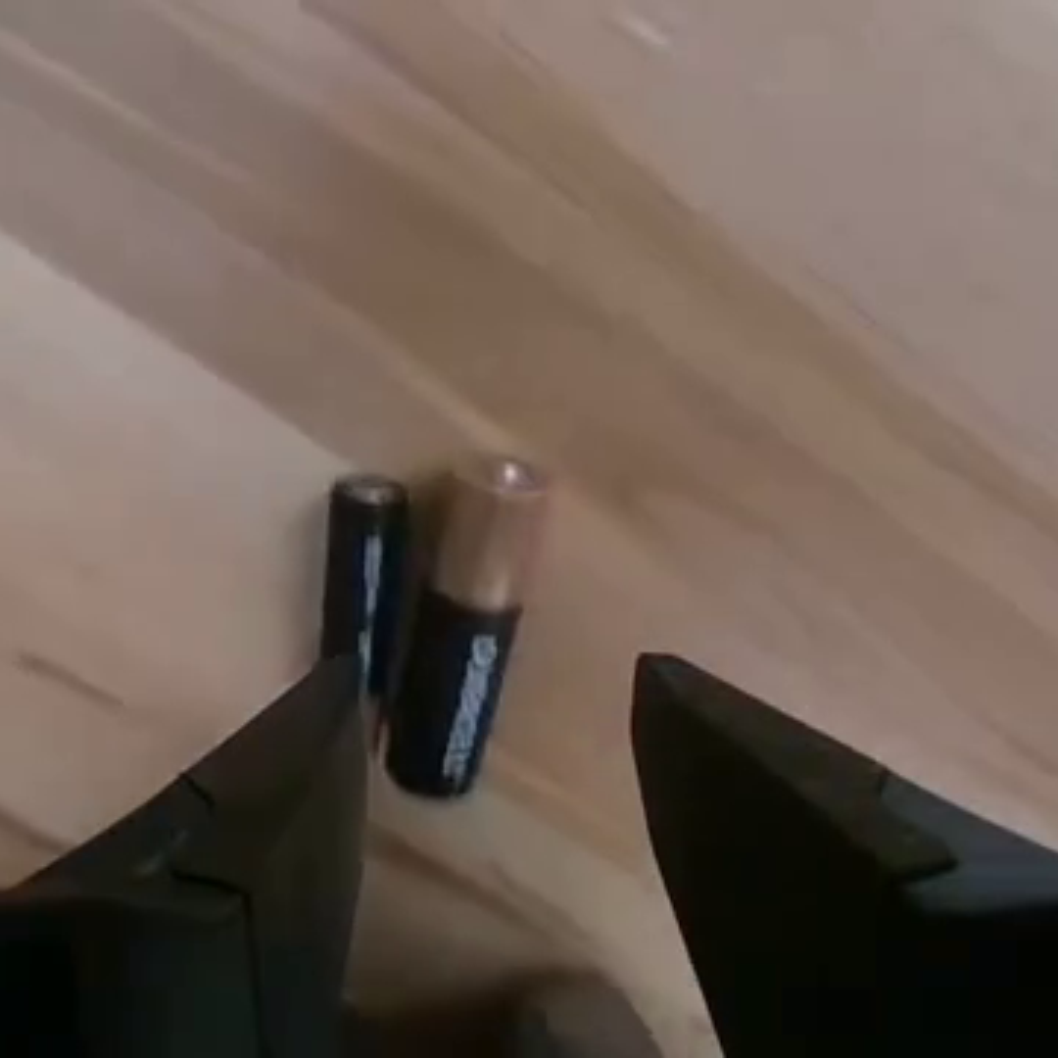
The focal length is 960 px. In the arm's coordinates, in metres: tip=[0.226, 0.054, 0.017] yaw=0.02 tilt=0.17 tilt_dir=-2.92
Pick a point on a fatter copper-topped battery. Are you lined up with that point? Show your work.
Fatter copper-topped battery: at (465, 636)
Going straight down, the gripper lands at: (517, 610)
Gap right in the picture ≈ -0.007 m
Gap up in the picture ≈ -0.004 m
Picture right, in the arm's axes = (cos(yaw), sin(yaw)) = (cos(0.02), sin(0.02)) = (1.000, 0.020)
Picture up, in the arm's axes = (-sin(yaw), cos(yaw)) = (-0.020, 1.000)
Move = gap right × picture right + gap up × picture up = -0.007 × (1.000, 0.020) + (-0.004) × (-0.020, 1.000) = (-0.007, -0.004) m
Target = tip + move = (0.226, 0.054) + (-0.007, -0.004) = (0.219, 0.050) m
Distance to move = √((-0.007)² + (-0.004)²) = 0.008 m
Lined up (within 0.02 m)? 0.008 < 0.02, so yes
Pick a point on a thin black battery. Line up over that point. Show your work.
Thin black battery: at (365, 574)
Going straight down, the gripper lands at: (517, 610)
Gap right in the picture ≈ -0.021 m
Gap up in the picture ≈ 0.002 m
Picture right, in the arm's axes = (cos(yaw), sin(yaw)) = (cos(0.02), sin(0.02)) = (1.000, 0.020)
Picture up, in the arm's axes = (-sin(yaw), cos(yaw)) = (-0.020, 1.000)
Move = gap right × picture right + gap up × picture up = -0.021 × (1.000, 0.020) + 0.002 × (-0.020, 1.000) = (-0.021, 0.002) m
Target = tip + move = (0.226, 0.054) + (-0.021, 0.002) = (0.205, 0.056) m
Distance to move = √((-0.021)² + 0.002²) = 0.021 m
Lined up to begin with (within 0.02 m)? 0.021 ≥ 0.02, so no
